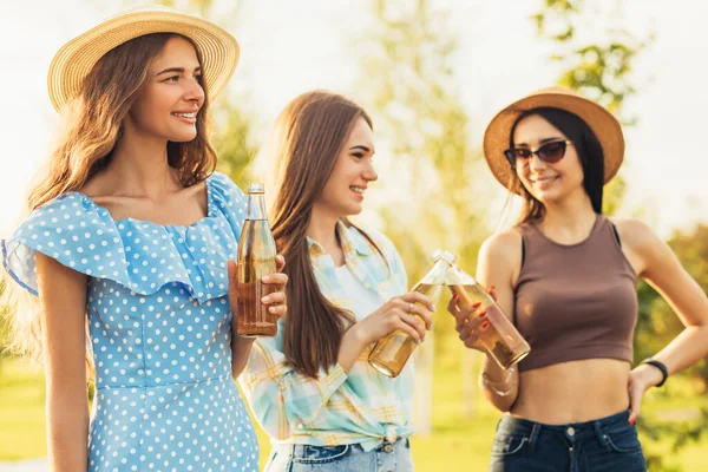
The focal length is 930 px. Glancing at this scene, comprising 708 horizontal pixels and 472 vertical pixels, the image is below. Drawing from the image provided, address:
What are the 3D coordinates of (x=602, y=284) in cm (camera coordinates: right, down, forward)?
(101, 20, 377)

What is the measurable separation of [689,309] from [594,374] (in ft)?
2.21

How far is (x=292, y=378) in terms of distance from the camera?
334 cm

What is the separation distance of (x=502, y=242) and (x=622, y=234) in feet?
1.78

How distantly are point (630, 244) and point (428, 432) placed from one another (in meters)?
15.3

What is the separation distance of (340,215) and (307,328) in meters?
0.52

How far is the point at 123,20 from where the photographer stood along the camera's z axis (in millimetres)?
2848

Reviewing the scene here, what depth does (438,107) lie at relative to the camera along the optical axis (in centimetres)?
1630

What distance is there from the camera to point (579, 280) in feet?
12.4

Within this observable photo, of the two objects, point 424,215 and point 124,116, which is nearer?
point 124,116

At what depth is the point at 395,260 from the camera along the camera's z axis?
385 cm

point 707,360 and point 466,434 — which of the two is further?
point 466,434

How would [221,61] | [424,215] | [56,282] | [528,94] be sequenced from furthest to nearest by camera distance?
[424,215] → [528,94] → [221,61] → [56,282]

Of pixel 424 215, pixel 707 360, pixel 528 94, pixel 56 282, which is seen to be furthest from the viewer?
pixel 424 215

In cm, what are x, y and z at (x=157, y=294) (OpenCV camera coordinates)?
(-60, 18, 282)

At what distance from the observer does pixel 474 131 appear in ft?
53.6

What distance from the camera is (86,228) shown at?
279cm

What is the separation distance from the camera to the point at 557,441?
3.65 meters

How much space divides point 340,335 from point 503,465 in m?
0.95

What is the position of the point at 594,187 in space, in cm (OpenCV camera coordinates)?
(104, -21, 400)

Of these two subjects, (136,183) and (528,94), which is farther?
(528,94)

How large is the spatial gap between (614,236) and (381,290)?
1.07m

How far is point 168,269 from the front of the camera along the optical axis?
2805 mm
